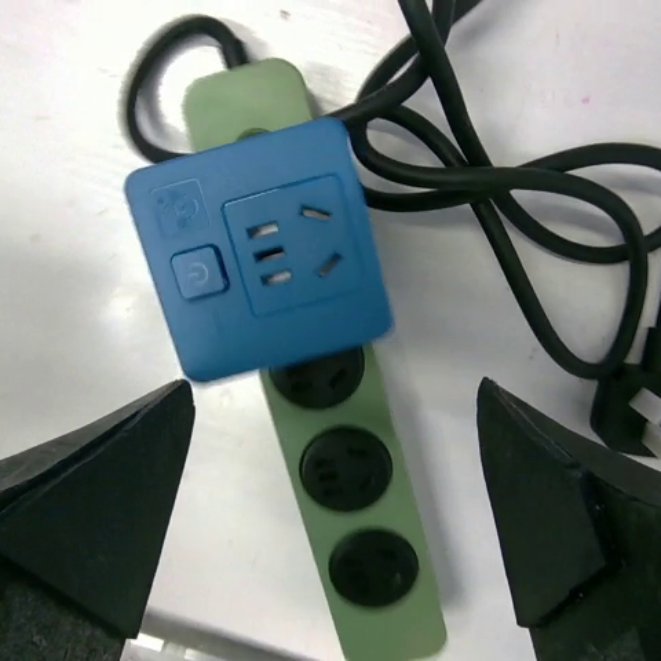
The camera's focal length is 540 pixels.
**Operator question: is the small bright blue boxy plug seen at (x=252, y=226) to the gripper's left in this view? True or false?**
true

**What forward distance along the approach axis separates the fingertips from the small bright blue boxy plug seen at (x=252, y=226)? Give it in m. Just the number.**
0.026

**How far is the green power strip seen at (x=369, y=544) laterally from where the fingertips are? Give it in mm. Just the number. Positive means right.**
+13

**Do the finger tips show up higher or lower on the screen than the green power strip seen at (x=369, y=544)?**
higher

